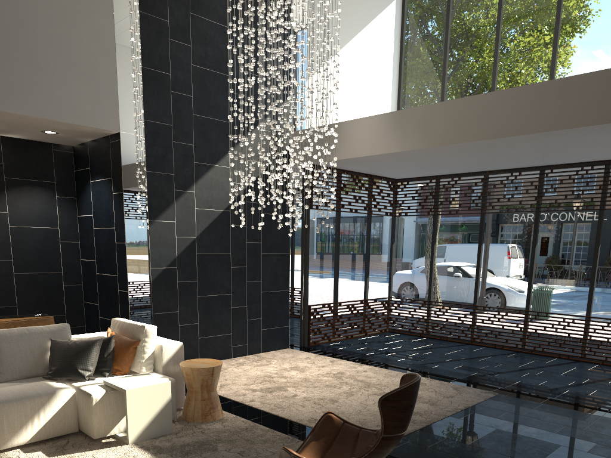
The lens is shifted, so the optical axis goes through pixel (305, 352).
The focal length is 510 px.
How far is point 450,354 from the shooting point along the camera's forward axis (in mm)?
7889

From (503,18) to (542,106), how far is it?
3.43m

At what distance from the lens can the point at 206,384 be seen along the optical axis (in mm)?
4651

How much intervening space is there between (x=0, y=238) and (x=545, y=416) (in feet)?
21.1

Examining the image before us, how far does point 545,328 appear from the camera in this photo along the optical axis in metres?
7.80

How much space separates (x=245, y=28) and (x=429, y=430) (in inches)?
196

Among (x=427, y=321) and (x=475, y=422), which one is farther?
(x=427, y=321)

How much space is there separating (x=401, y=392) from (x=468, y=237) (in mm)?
6659

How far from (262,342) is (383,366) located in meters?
1.87

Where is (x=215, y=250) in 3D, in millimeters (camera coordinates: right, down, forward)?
(-1202, -1362, 6841)

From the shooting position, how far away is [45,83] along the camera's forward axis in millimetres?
5106

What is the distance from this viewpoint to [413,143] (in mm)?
6451

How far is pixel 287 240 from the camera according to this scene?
7.74 m

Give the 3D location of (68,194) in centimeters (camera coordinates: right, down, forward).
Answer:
(-305, -205, 664)

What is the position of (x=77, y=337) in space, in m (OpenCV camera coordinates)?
(-2.23, -0.15, 5.02)

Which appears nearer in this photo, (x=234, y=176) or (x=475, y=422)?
(x=475, y=422)

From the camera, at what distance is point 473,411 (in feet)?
16.9

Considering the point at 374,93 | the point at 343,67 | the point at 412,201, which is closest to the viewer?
the point at 343,67

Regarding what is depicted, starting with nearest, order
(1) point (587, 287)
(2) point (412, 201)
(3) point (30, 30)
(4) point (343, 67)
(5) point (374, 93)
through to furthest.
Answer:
1. (3) point (30, 30)
2. (1) point (587, 287)
3. (4) point (343, 67)
4. (5) point (374, 93)
5. (2) point (412, 201)

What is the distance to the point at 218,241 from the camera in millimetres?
6854

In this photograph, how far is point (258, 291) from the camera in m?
7.49

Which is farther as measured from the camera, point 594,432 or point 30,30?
point 30,30

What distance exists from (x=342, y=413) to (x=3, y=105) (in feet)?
14.3
